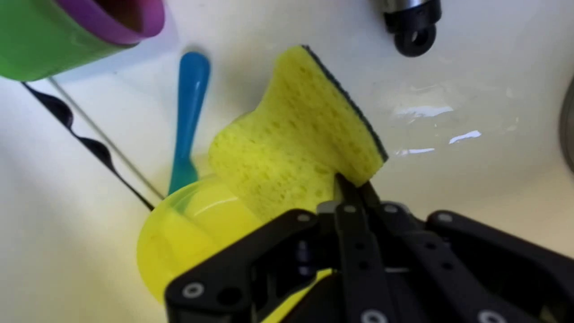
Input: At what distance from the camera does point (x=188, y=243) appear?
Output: approx. 312 mm
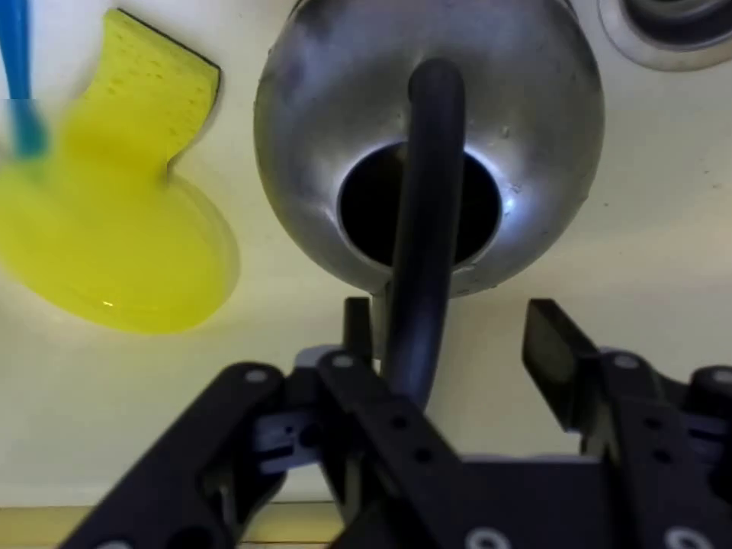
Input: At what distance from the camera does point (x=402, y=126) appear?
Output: approx. 215 mm
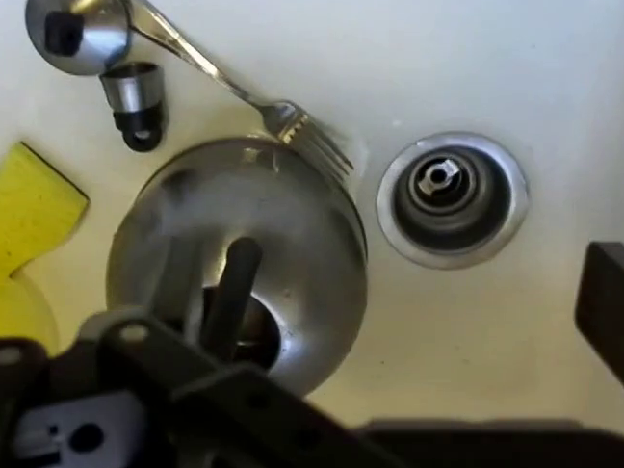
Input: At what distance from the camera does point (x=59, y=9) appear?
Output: approx. 459 mm
